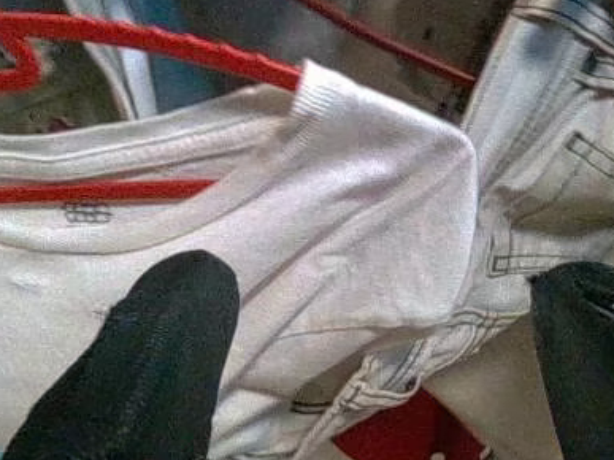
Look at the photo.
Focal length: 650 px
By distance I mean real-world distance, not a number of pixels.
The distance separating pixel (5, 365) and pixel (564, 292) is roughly 23 cm.
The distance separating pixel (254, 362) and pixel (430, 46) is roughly 18 cm.
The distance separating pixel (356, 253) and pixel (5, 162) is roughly 13 cm.
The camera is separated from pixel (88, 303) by 24 cm.
